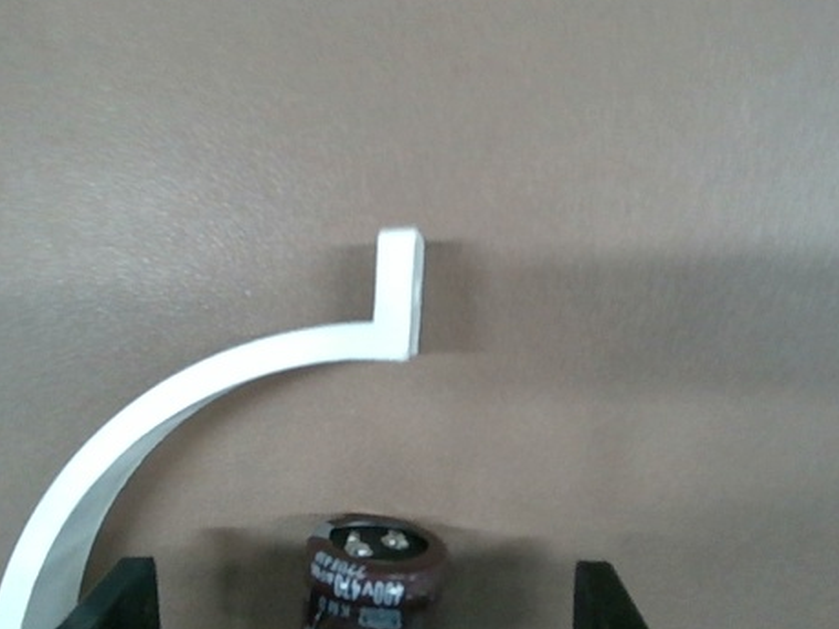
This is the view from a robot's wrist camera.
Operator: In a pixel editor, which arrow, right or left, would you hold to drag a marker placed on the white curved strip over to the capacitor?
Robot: right
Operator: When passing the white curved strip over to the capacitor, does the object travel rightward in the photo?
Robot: yes
